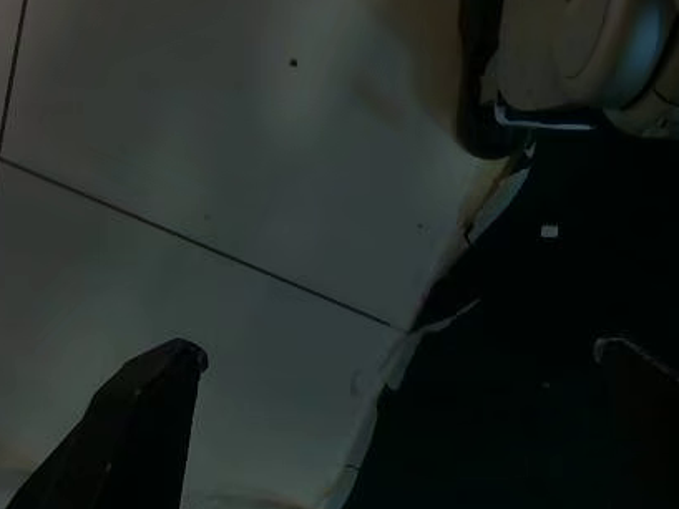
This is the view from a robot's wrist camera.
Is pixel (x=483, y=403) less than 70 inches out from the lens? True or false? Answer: true
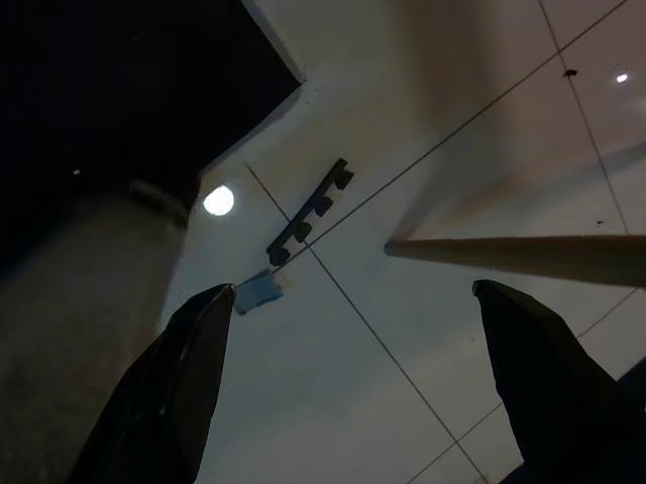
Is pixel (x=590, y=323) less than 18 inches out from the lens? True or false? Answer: false
